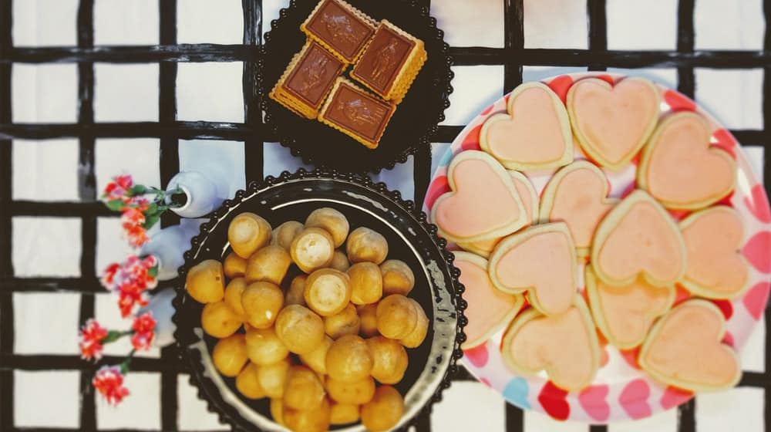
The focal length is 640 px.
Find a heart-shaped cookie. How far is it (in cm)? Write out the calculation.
Location: (685, 164)
Edge pixels: (656, 128), (716, 201)
Apparent size = sqrt((716 - 656)^2 + (201 - 128)^2) = 94 px
True size ≈ 8.7 cm
Distance from the camera = focal length * true size / apparent size = 640 * 8.7 / 94 = 59.2 cm
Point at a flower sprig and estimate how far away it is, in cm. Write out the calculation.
Location: (106, 336)
Edge pixels: (97, 389), (144, 312)
Apparent size = sqrt((144 - 97)^2 + (389 - 312)^2) = 90 px
True size ≈ 7.2 cm
Distance from the camera = focal length * true size / apparent size = 640 * 7.2 / 90 = 51.2 cm
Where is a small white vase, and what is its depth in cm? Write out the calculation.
Location: (170, 247)
Edge pixels: (156, 276), (190, 219)
Apparent size = sqrt((190 - 156)^2 + (276 - 219)^2) = 66 px
True size ≈ 5.7 cm
Distance from the camera = focal length * true size / apparent size = 640 * 5.7 / 66 = 55.3 cm
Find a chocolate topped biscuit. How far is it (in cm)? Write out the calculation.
Location: (390, 62)
Edge pixels: (375, 92), (404, 32)
Apparent size = sqrt((404 - 375)^2 + (92 - 32)^2) = 67 px
True size ≈ 5.9 cm
Distance from the camera = focal length * true size / apparent size = 640 * 5.9 / 67 = 56.4 cm
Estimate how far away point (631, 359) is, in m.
0.605
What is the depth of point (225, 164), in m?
0.609
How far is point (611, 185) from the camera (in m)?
0.603
